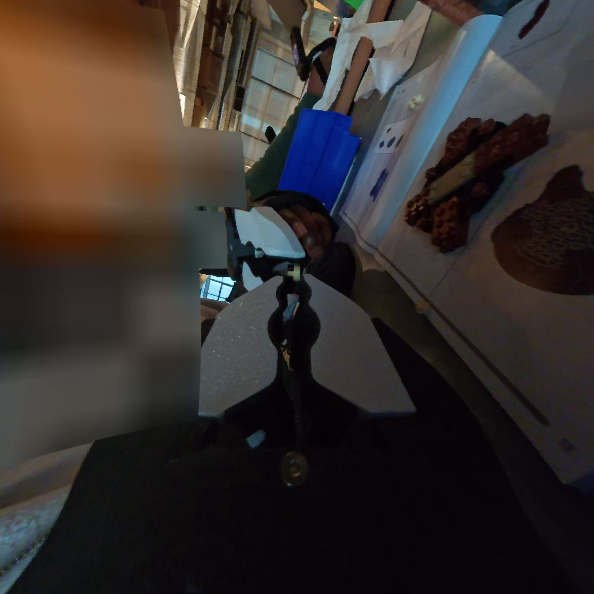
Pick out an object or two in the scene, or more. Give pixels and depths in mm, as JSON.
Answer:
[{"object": "cardboard tube", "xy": [356, 71], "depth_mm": 567}]

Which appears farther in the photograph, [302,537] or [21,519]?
[21,519]

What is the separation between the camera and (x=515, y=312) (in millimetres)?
101

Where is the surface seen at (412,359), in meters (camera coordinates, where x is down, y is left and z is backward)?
(0.020, -0.036, -0.078)

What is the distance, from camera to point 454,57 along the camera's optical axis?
18.6cm

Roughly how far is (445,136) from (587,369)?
0.182m

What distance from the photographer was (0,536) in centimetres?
14.4

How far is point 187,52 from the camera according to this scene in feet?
11.944

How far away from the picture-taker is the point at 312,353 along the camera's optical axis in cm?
8.0

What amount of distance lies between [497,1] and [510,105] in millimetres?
85

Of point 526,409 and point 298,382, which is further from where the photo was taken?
point 298,382

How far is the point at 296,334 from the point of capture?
36.3cm

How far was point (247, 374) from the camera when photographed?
73 millimetres

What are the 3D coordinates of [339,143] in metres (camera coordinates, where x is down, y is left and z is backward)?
(-0.244, -0.068, -0.396)

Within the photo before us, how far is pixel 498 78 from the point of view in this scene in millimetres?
152

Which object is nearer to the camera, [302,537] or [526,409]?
[302,537]

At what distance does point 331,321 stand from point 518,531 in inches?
2.54

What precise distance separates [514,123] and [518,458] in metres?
0.143
